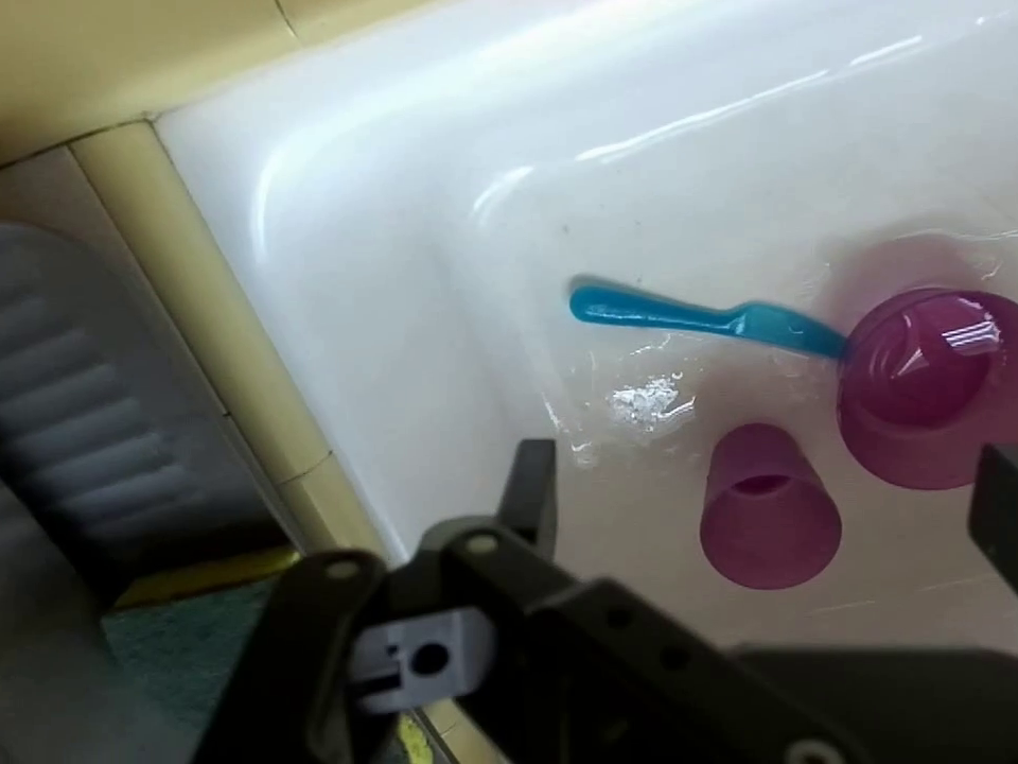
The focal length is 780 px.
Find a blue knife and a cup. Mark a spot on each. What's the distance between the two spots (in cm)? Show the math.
Blue knife: at (704, 314), depth ≈ 46.0 cm
Cup: at (771, 520), depth ≈ 45.7 cm
Offset across the image ≈ 12.7 cm
Depth offset = 46.0 − 45.7 = 0.3 cm
Distance = √(offset across the image² + depth offset²) = √(12.7² + 0.3²) = 12.7 cm
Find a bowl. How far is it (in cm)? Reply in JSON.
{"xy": [947, 394], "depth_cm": 47.3}
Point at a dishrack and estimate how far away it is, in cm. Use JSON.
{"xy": [48, 362], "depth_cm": 24.9}
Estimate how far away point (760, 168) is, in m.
0.422
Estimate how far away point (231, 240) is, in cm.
30.1
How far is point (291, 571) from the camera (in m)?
0.108
